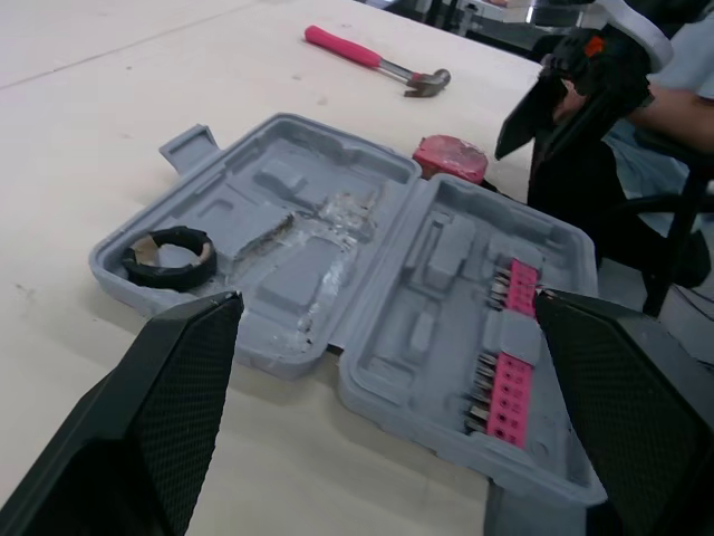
From where this photo was taken, how far away is the surface at <473, 377>? Tell me briefly.
About 21.2cm.

From where this photo was taken, how far away is the surface at <29, 359>? Tell me briefly.
About 18.3cm.

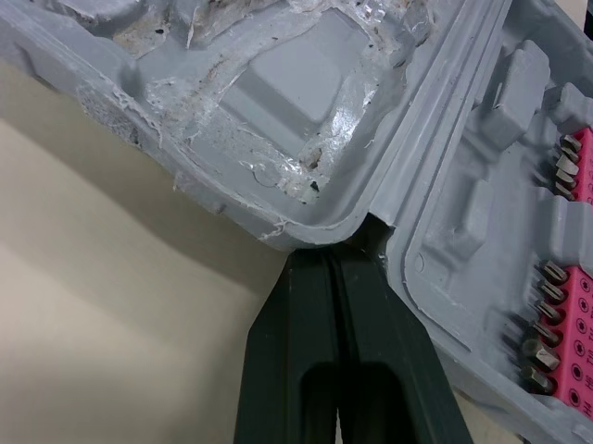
From where this photo was taken, how far away is the surface at <19, 215>? Tell me briefly.
About 8.1cm.

From where this photo was taken, how far away is the surface at <472, 277>? Tell me briefly.
About 11.3cm.

